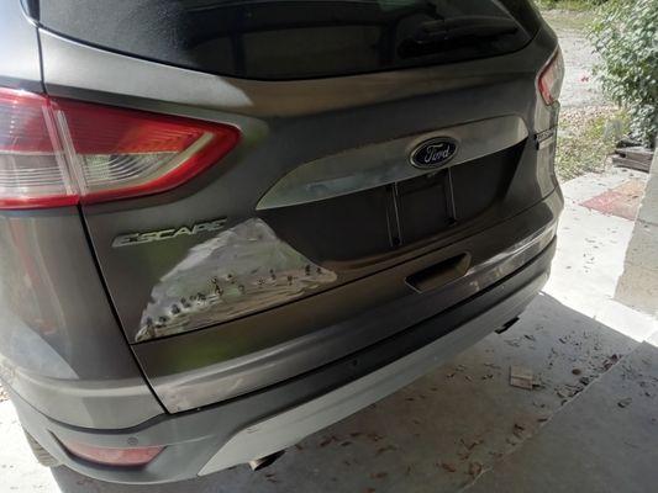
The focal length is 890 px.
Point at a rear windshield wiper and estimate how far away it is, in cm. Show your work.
Pixel: (463, 28)
Endpoints: (405, 40), (517, 24)
Span in pixels = √((517 - 405)² + (40 - 24)²) = 113 px
Physical span ≈ 32.7 cm
Depth = focal length · physical span / span in pixels = 890 · 32.7 / 113 = 257.5 cm
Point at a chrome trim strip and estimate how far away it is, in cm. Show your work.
Pixel: (388, 163)
Endpoints: (262, 197), (524, 126)
Span in pixels = √((524 - 262)² + (197 - 126)²) = 271 px
Physical span ≈ 70.5 cm
Depth = focal length · physical span / span in pixels = 890 · 70.5 / 271 = 231.5 cm
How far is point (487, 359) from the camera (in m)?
3.72
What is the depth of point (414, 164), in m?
2.40
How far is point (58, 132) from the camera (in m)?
2.04
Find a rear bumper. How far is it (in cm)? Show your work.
Pixel: (298, 395)
Endpoints: (83, 472), (546, 276)
Span in pixels = √((546 - 83)² + (472 - 276)²) = 503 px
Physical span ≈ 134.7 cm
Depth = focal length · physical span / span in pixels = 890 · 134.7 / 503 = 238.3 cm
